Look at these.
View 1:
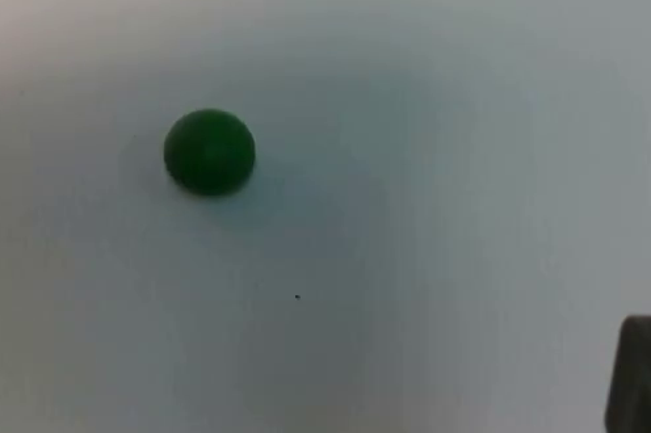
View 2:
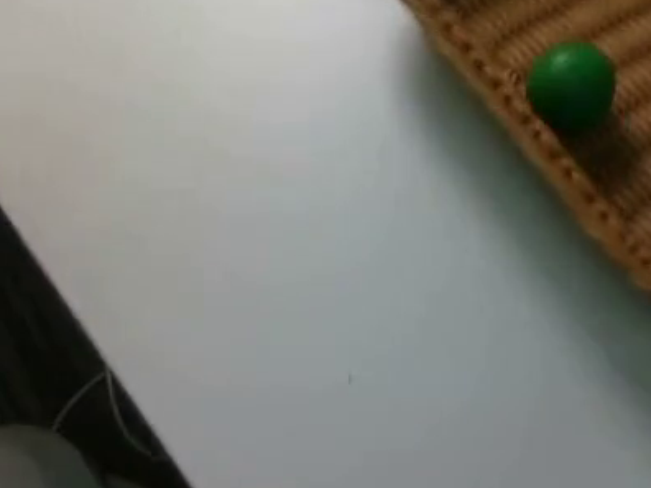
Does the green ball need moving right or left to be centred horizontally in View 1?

right

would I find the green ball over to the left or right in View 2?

right

